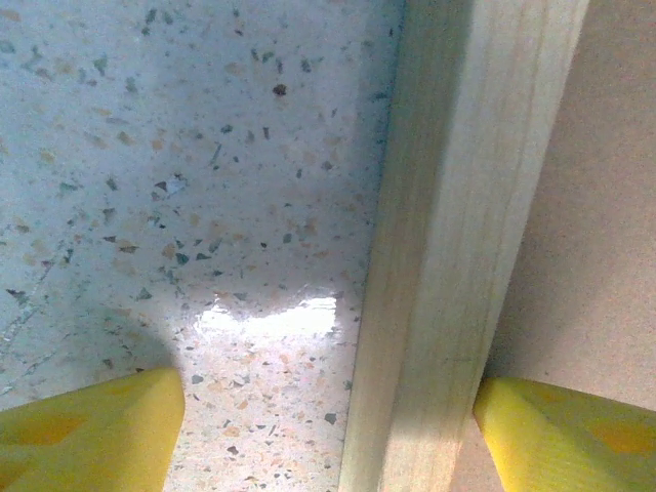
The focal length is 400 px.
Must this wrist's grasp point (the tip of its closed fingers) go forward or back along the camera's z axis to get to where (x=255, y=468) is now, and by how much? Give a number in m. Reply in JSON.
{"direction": "forward", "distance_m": 0.019}

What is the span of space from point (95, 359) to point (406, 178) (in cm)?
7.8

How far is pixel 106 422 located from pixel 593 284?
0.11 metres

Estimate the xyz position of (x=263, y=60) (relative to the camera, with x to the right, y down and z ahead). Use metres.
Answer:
(-0.012, -0.034, 0.072)

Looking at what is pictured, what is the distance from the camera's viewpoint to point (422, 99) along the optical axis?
66 millimetres

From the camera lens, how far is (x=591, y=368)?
10.6 cm

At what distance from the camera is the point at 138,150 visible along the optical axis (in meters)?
0.07

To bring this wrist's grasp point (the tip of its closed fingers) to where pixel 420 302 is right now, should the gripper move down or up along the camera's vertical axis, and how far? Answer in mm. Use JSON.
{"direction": "up", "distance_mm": 24}

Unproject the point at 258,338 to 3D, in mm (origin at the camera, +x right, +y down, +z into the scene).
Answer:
(-16, 22, 95)

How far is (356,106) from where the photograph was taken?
79 millimetres

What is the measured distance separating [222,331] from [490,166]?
0.219 ft

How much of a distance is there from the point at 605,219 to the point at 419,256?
0.180 feet

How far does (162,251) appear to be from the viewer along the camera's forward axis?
0.08 meters

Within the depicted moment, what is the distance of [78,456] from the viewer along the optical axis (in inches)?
2.28

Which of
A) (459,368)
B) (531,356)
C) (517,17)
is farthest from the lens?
(531,356)

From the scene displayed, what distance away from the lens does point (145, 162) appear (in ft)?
0.25

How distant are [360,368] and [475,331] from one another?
0.115 feet

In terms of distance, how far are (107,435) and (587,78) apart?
110 mm

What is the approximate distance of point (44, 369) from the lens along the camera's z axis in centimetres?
8.7

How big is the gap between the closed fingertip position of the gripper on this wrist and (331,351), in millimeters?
11

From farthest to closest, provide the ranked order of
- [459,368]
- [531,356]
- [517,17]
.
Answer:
[531,356]
[459,368]
[517,17]

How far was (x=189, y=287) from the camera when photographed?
8.7 cm

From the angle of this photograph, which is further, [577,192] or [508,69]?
[577,192]

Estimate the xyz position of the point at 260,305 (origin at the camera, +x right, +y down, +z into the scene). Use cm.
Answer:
(-1.5, 1.4, 9.2)

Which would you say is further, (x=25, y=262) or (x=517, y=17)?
(x=25, y=262)

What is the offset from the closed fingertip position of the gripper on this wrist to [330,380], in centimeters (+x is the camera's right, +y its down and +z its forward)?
(-0.1, 0.1, 1.2)
